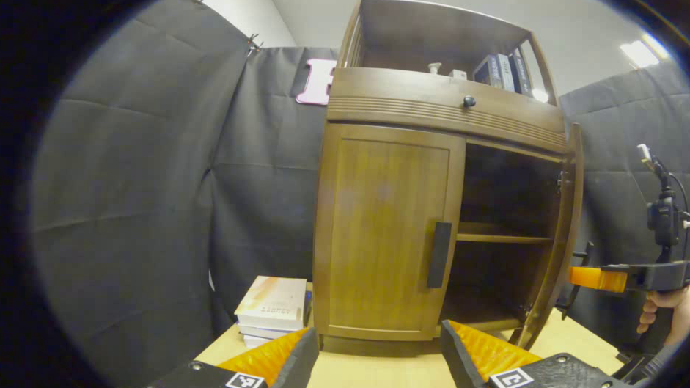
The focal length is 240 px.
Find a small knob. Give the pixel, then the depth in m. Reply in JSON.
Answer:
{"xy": [468, 102], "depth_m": 0.426}

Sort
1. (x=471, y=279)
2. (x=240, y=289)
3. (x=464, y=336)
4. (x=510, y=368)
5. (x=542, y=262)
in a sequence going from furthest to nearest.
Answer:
(x=240, y=289), (x=471, y=279), (x=542, y=262), (x=464, y=336), (x=510, y=368)

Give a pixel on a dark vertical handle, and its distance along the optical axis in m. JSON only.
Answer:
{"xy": [439, 254], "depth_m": 0.426}

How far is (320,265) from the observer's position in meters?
0.494

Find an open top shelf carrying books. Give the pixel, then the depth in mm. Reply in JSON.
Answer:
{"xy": [503, 71], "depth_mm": 538}

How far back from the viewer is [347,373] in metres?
0.442

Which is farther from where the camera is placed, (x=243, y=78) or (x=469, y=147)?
(x=243, y=78)

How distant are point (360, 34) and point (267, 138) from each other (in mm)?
657

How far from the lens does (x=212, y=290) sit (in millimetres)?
892

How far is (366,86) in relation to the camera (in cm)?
47.9

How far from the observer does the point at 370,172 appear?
471 mm

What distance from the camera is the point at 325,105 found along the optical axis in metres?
1.083

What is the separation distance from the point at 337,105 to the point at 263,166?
65.0 centimetres

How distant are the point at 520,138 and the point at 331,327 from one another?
2.350 ft

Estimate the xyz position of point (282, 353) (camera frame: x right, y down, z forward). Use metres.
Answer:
(-0.042, 0.106, 0.105)

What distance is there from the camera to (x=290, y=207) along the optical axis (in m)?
1.023

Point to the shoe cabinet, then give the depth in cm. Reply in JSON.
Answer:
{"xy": [442, 166], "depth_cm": 45.5}

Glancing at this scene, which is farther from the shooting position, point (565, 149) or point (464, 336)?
point (565, 149)

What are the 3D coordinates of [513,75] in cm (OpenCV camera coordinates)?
(55.7, -49.2, 55.0)

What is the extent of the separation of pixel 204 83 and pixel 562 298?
68.79 inches

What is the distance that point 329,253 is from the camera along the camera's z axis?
1.604 feet
